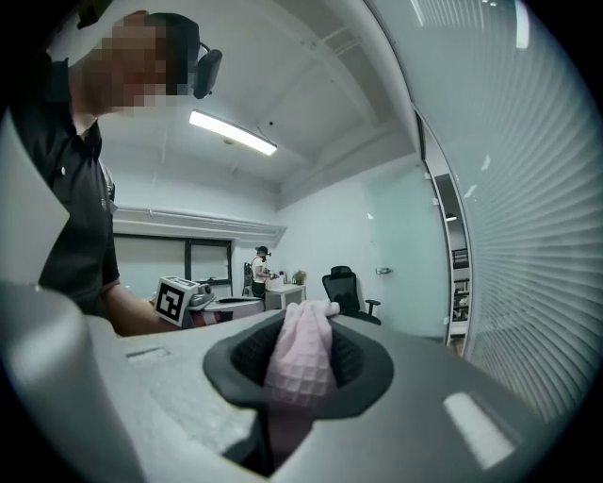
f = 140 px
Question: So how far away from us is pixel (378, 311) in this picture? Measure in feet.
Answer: 5.8

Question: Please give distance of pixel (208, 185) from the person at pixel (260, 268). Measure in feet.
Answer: 6.7

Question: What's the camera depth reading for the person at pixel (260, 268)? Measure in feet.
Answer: 8.3

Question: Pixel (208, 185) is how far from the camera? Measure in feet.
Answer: 8.3

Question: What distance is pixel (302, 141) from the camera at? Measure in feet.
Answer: 8.1

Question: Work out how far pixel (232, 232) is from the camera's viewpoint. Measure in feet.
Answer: 9.3

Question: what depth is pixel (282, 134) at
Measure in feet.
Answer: 7.3

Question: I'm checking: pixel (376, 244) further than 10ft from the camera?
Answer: No.

